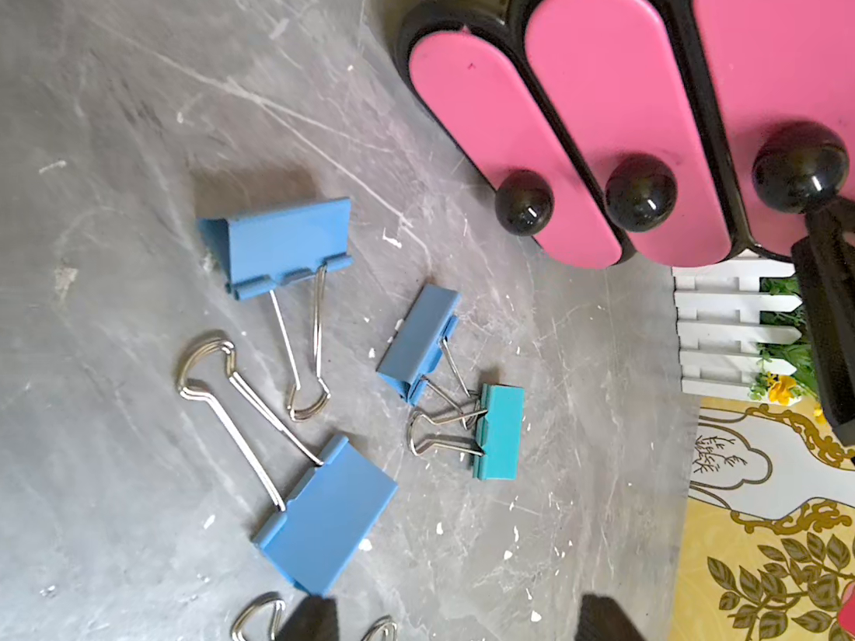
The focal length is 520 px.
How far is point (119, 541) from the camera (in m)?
0.160
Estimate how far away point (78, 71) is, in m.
0.145
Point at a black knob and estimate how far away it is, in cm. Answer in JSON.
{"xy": [800, 165], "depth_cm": 19.0}
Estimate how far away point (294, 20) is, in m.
0.196
